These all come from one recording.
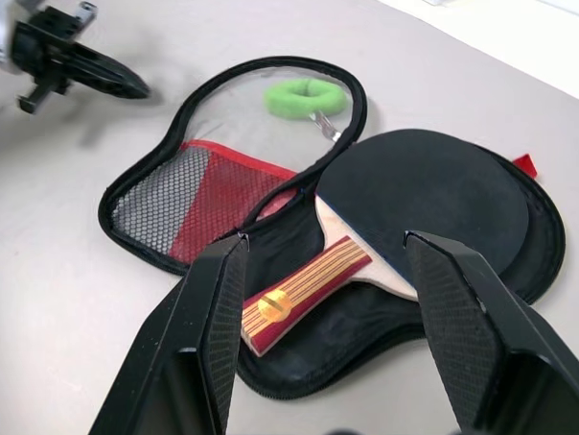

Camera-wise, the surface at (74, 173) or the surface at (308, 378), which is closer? surface at (308, 378)
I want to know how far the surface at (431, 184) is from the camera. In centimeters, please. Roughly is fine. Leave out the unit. 30
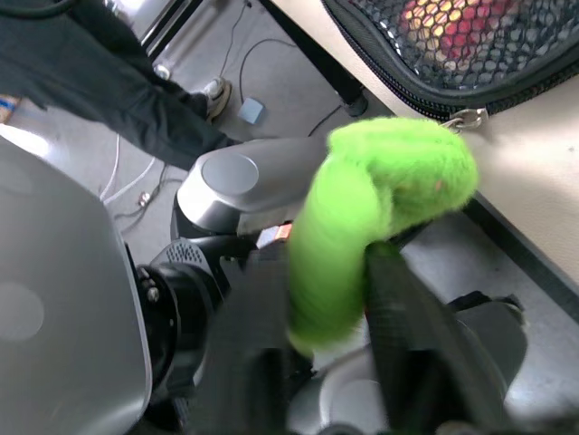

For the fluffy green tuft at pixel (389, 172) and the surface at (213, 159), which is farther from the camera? surface at (213, 159)
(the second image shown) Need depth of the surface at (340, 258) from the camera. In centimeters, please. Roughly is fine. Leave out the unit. 8
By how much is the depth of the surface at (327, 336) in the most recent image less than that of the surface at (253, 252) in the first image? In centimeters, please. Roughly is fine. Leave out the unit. 18
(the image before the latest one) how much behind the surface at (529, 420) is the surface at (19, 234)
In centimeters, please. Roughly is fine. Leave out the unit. 22
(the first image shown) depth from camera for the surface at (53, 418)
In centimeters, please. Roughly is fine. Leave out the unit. 21
